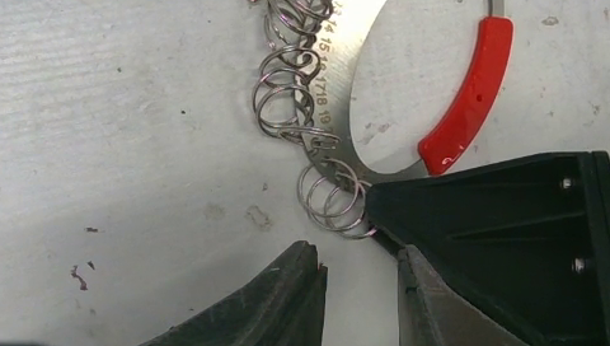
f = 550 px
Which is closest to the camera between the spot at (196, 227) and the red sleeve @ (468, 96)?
the spot at (196, 227)

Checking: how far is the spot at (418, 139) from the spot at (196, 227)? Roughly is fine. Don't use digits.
ten centimetres

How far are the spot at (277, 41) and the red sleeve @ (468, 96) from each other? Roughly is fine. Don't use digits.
nine centimetres

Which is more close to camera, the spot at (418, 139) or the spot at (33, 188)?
the spot at (33, 188)

